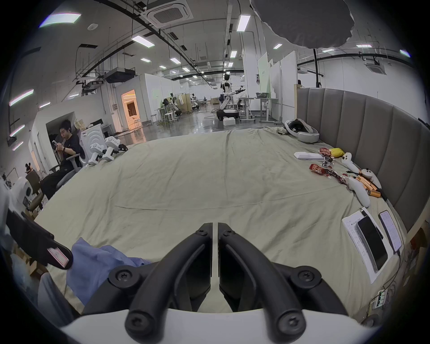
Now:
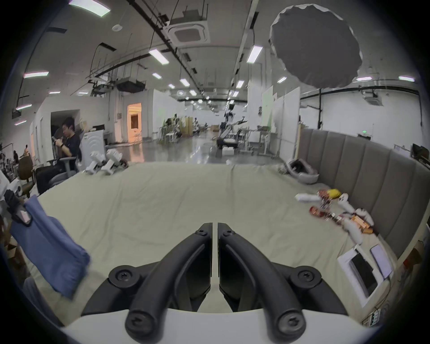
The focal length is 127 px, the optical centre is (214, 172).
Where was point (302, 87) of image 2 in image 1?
[299, 51]
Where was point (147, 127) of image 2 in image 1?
[144, 111]
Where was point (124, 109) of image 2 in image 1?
[118, 100]
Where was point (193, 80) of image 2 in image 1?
[184, 57]
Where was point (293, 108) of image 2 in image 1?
[290, 72]
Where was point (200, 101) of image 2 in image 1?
[195, 76]
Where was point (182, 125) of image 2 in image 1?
[180, 103]
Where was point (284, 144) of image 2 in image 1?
[286, 109]
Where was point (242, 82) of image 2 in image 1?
[235, 52]
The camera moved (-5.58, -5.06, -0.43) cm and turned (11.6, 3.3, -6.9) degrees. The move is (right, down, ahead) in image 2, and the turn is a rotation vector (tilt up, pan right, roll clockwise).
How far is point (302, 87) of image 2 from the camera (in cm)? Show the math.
Same point in image 1: (299, 51)
Lens distortion: too large to triangulate
Depth: about 538.2 cm
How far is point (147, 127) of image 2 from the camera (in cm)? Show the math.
Same point in image 1: (144, 111)
Lens distortion: too large to triangulate
Depth: about 614.7 cm
